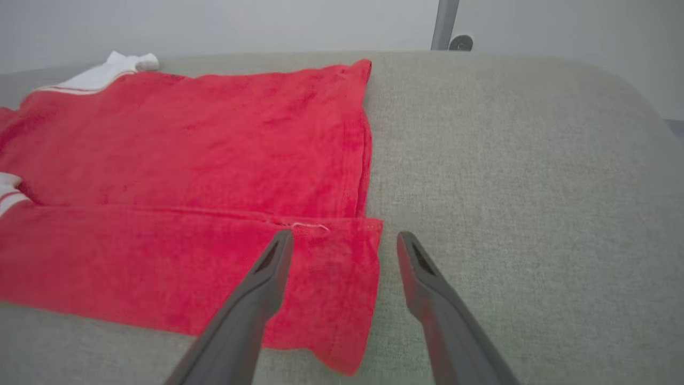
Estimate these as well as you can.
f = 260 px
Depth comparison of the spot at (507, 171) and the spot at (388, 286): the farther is the spot at (507, 171).
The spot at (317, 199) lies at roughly 0.194 metres from the camera.
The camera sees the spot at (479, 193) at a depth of 0.193 metres.
